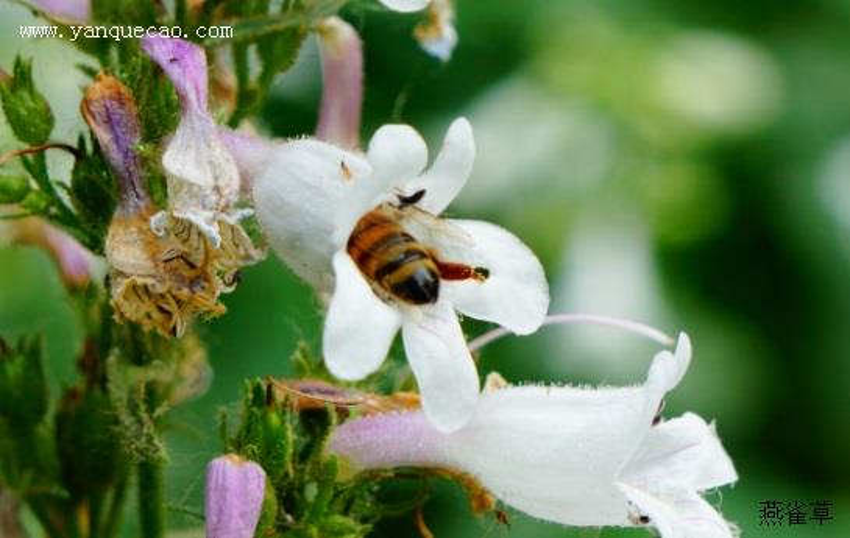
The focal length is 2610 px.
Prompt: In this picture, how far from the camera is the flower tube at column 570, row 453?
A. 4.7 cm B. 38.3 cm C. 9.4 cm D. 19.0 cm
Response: D

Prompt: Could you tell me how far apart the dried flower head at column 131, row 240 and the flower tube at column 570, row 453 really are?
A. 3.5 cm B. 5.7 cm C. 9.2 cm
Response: A

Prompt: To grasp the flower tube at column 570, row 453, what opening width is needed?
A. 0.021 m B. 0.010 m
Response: B

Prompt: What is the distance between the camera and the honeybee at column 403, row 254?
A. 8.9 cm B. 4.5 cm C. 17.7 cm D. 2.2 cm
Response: C

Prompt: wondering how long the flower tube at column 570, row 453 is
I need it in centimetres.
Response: 2.9 cm.

